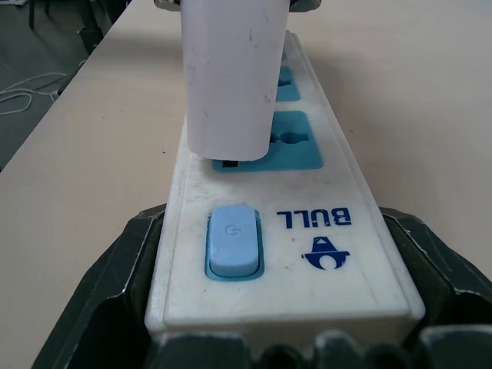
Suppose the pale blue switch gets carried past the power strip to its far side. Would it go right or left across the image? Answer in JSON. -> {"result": "right"}
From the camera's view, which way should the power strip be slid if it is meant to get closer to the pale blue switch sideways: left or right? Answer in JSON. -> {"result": "left"}
